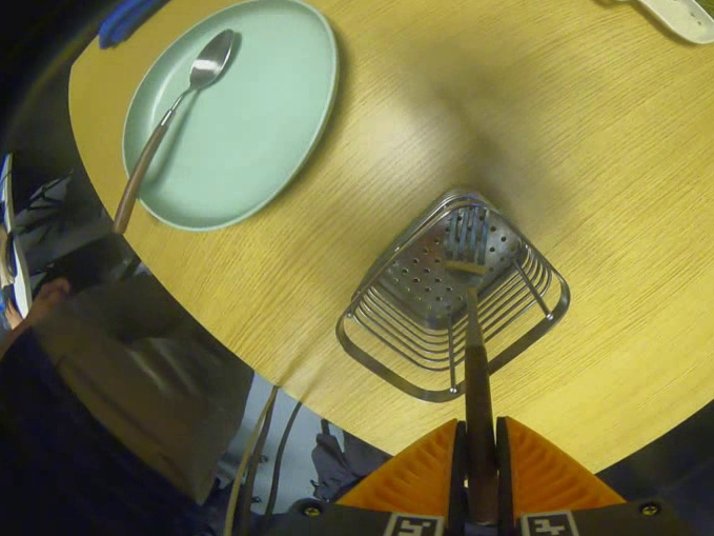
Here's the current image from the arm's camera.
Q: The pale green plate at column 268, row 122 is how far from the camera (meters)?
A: About 0.230 metres
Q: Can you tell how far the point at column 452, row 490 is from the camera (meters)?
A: About 0.080 metres
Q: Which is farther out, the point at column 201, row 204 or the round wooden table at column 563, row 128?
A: The point at column 201, row 204
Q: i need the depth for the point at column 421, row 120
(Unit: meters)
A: About 0.210 metres
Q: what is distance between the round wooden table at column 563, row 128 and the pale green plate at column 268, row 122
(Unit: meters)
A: About 0.207 metres
